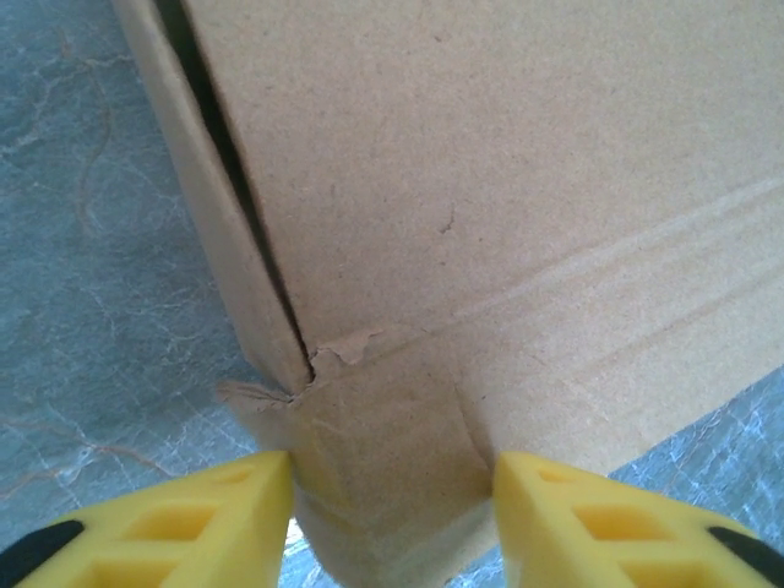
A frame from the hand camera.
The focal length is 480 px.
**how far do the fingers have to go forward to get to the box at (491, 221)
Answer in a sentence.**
Counting only the direction the gripper points, the box at (491, 221) is ahead of the jaw tips by 0.016 m.

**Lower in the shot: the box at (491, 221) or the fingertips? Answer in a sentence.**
The fingertips are lower in the shot.

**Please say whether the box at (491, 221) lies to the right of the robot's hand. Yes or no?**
yes

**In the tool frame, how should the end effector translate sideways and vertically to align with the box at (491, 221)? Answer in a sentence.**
Aligning the claw with the box at (491, 221) in the gripper's own frame takes 0.018 m to the right and 0.046 m up.

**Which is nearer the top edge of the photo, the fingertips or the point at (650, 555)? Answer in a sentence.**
The fingertips are closer to the top edge than the point at (650, 555).

